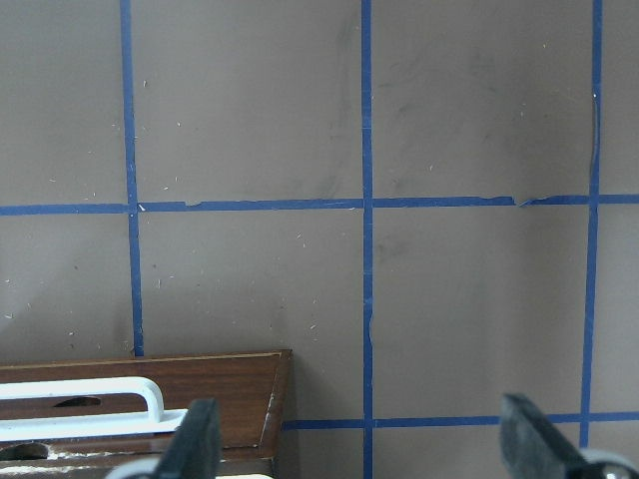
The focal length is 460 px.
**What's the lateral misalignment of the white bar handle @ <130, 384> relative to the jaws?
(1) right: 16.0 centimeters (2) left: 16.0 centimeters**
(2) left: 16.0 centimeters

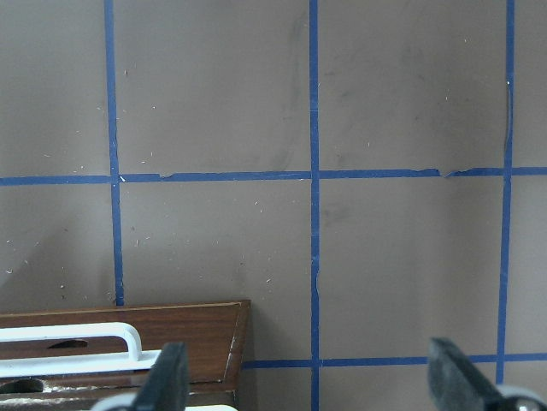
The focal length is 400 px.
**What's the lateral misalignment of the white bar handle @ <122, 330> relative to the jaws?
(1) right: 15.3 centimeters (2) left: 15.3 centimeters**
(2) left: 15.3 centimeters

